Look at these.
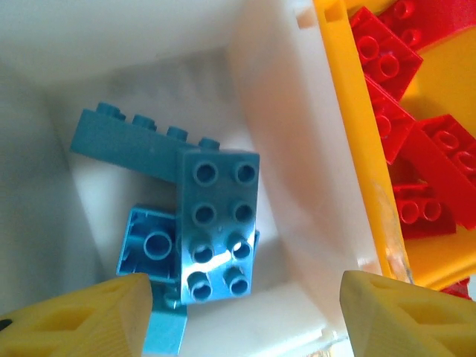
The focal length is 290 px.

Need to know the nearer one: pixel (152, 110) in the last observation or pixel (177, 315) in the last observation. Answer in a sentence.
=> The closer one is pixel (177, 315) in the last observation.
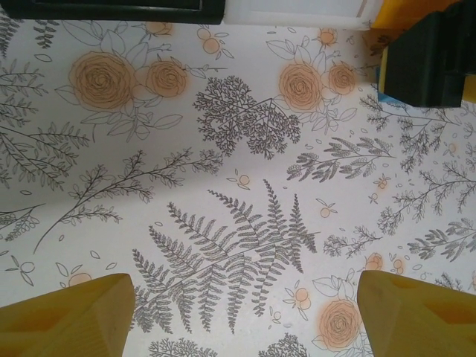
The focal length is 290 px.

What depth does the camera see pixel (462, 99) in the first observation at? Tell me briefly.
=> Depth: 177 mm.
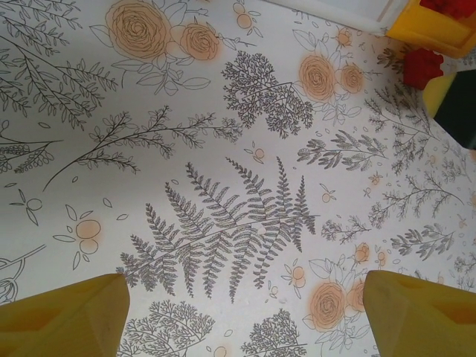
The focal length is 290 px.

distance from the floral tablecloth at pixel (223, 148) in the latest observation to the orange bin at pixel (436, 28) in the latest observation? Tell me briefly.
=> Roughly 232 mm.
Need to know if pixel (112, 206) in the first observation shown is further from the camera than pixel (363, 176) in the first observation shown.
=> yes
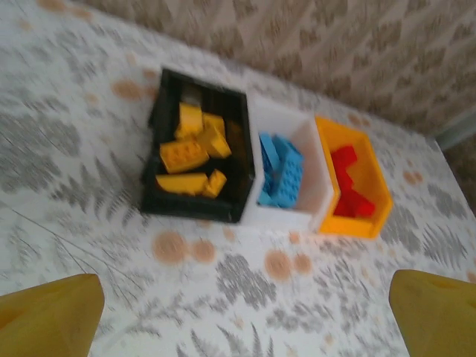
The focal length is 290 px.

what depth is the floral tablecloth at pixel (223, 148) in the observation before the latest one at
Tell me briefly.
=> Around 208 mm.
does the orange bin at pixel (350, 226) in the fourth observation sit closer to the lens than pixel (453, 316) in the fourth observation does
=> no
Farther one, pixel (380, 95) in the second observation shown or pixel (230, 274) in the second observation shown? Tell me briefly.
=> Pixel (380, 95) in the second observation shown, by depth.
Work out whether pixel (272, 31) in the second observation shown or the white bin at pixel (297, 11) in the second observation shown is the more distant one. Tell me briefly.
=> Probably pixel (272, 31) in the second observation shown.
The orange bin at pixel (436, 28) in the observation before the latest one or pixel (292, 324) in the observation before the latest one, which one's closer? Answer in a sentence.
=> Pretty sure it's pixel (292, 324) in the observation before the latest one.
